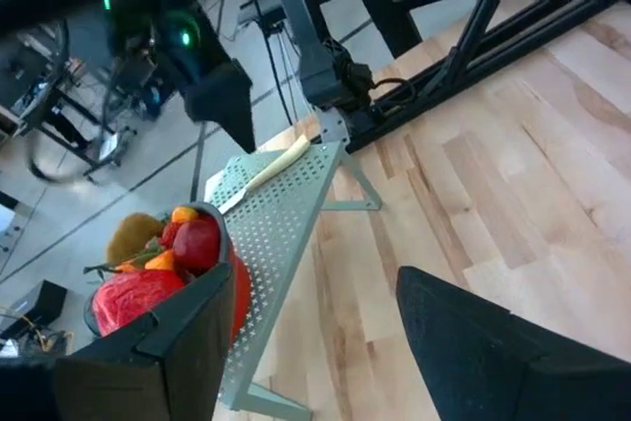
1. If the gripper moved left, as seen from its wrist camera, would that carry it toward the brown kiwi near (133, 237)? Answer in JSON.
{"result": "yes"}
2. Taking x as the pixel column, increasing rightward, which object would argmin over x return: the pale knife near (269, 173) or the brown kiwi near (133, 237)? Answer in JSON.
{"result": "the brown kiwi"}
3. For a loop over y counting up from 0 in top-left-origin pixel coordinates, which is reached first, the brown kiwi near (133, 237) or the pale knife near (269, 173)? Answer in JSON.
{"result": "the pale knife"}
